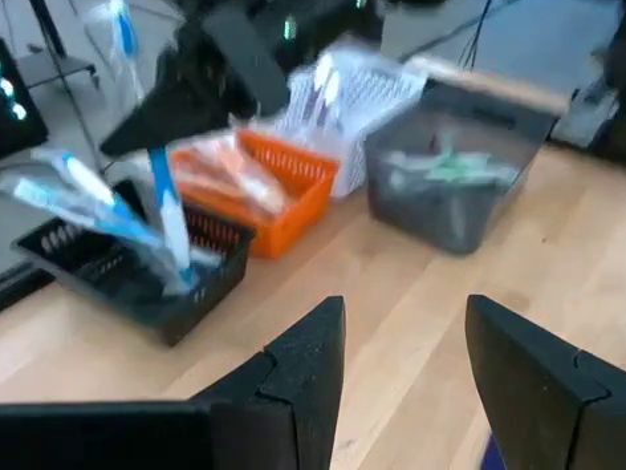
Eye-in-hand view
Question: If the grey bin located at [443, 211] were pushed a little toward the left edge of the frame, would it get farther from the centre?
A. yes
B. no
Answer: B

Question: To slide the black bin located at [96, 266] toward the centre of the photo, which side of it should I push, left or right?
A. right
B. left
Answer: B

